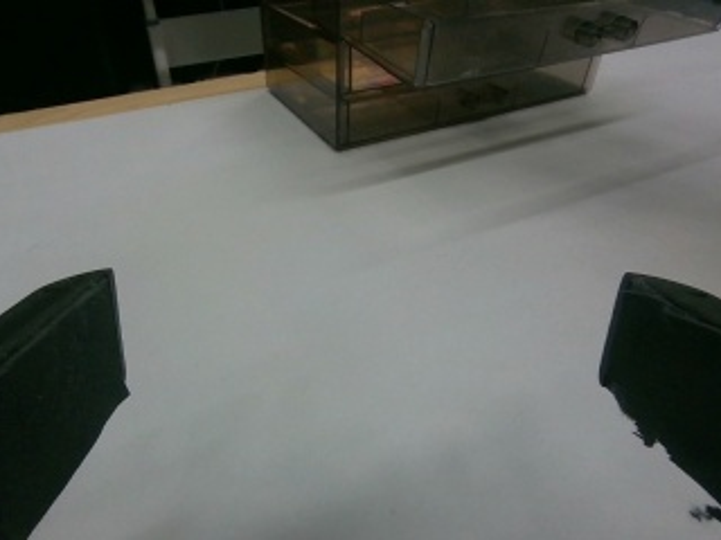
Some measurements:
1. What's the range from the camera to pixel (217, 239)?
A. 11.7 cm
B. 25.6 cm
B. 25.6 cm
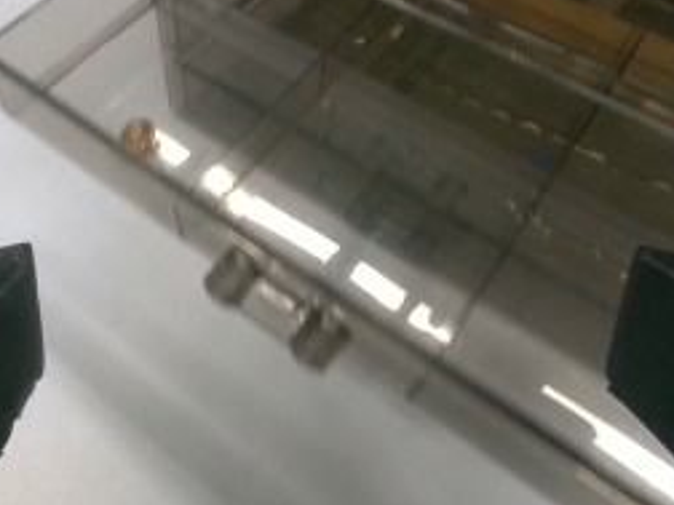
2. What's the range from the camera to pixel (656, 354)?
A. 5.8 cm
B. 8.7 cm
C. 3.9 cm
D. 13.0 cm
B. 8.7 cm
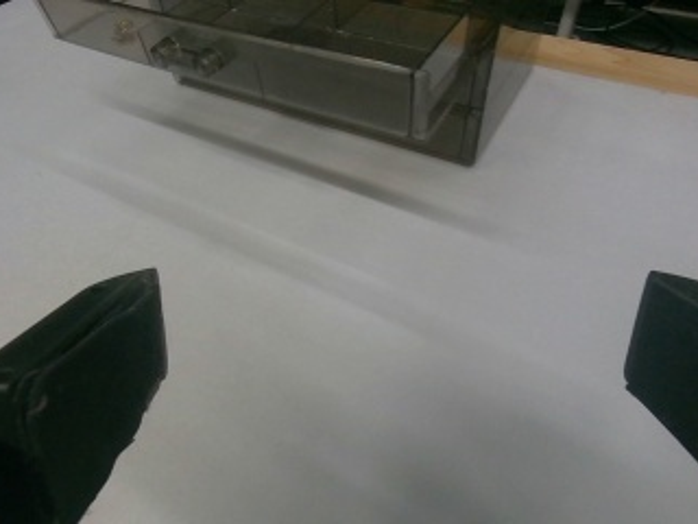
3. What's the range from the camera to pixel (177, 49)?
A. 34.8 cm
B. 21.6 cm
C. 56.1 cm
B. 21.6 cm
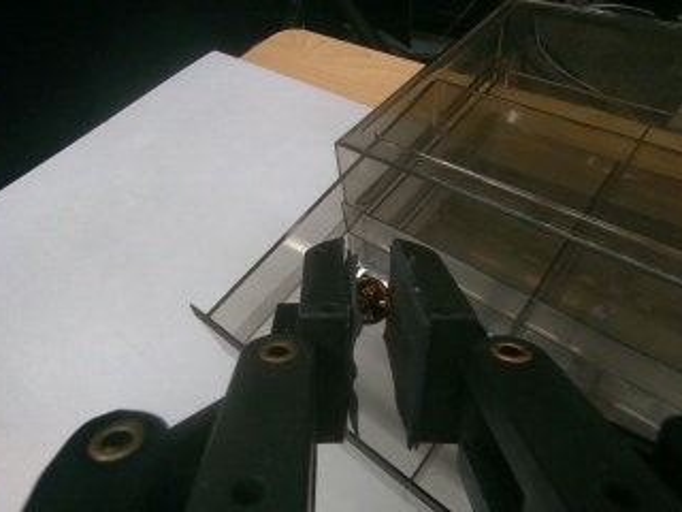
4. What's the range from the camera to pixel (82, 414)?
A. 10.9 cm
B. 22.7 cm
B. 22.7 cm
